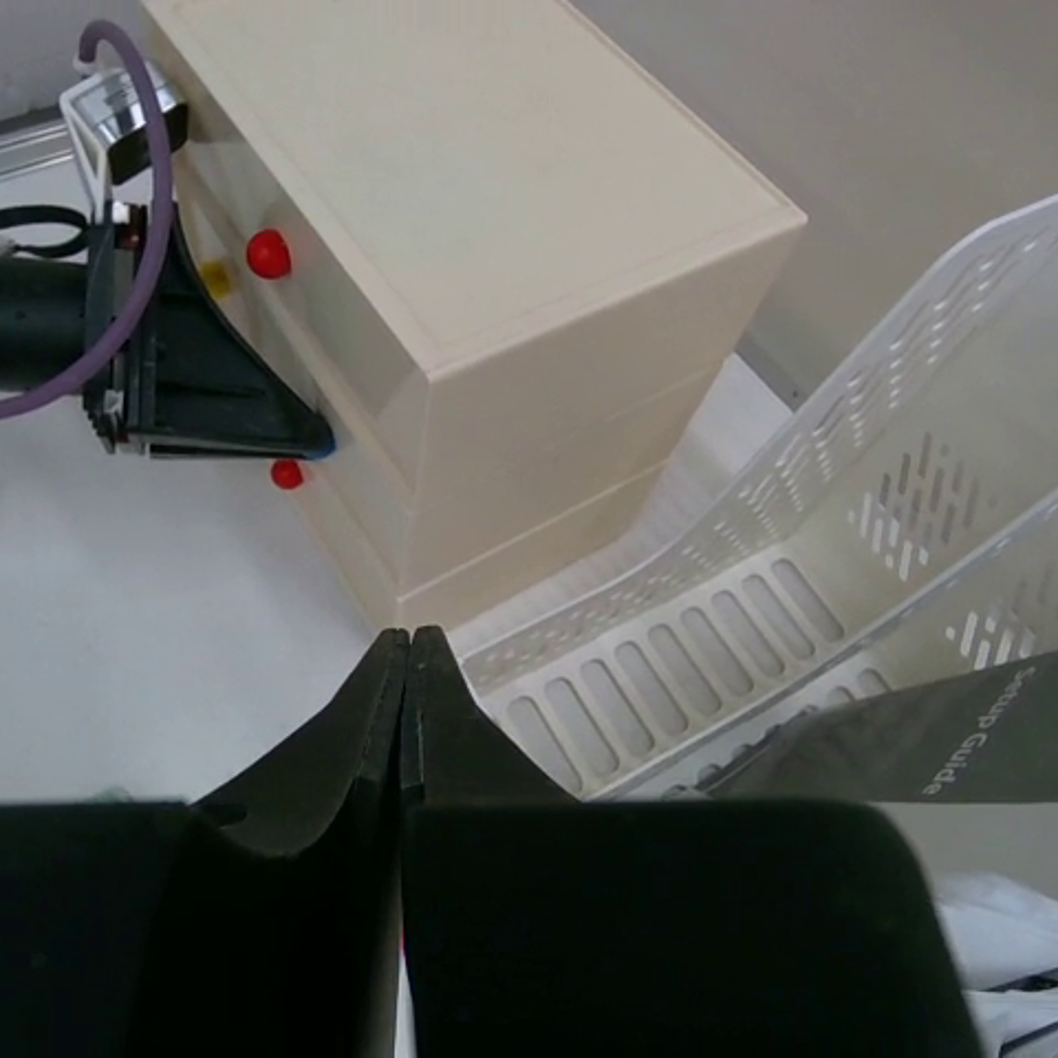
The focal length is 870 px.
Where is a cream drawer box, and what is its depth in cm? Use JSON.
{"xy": [532, 247], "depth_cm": 30.3}
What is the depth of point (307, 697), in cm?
46.5
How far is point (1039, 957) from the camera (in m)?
0.198
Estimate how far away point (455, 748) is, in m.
0.092
